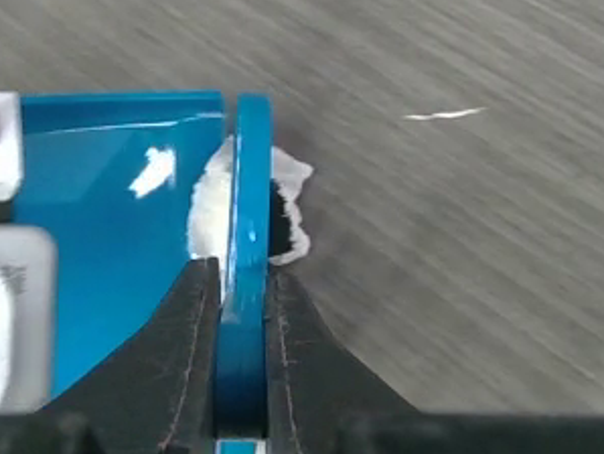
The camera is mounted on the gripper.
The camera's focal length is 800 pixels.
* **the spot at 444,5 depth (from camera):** 0.275 m
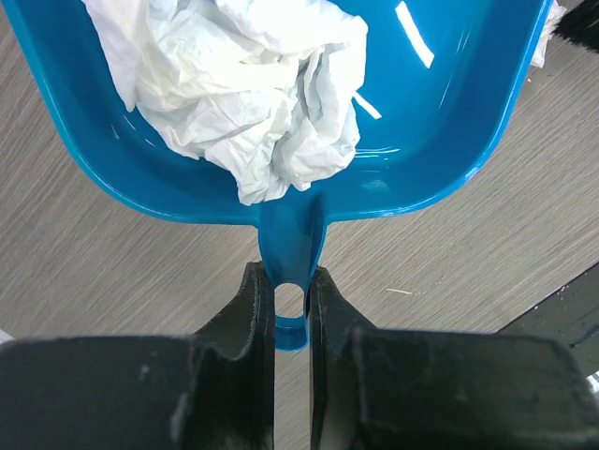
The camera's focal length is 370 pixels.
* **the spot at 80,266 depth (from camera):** 0.341 m
